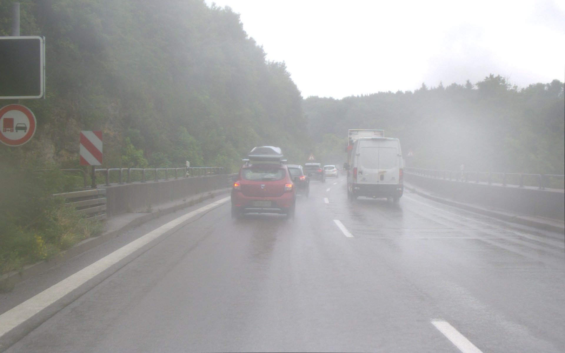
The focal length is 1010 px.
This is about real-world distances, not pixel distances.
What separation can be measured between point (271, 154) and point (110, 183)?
8646 mm

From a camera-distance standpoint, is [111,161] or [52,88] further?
[111,161]

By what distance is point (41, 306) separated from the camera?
1056 cm

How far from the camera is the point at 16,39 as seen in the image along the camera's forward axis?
17624mm

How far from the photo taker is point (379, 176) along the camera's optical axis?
3800 cm

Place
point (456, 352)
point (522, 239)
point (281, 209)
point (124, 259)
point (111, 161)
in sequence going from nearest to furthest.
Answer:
point (456, 352) → point (124, 259) → point (522, 239) → point (111, 161) → point (281, 209)

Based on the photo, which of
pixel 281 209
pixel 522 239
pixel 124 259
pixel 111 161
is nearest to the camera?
pixel 124 259

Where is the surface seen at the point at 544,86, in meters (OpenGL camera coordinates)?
(5.21, 1.69, -19.87)

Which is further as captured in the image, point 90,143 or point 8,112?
point 90,143

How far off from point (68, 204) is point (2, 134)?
5.49 feet

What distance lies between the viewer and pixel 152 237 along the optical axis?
64.9 ft

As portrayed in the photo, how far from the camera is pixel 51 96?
58.0 ft

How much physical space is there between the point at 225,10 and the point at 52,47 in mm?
3095

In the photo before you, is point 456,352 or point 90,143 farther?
point 90,143

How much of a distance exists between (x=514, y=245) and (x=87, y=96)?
28.8ft

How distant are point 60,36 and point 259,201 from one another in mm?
9321

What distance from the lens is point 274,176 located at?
26.1 metres

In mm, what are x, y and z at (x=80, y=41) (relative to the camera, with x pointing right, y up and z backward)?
(-3517, 2302, -17746)

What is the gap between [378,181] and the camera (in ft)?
125

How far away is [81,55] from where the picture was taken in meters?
17.8

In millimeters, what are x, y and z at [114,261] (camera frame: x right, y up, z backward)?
(-2934, -1564, -17836)

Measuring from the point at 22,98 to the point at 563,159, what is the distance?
10.3m

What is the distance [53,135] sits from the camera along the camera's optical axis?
1779cm
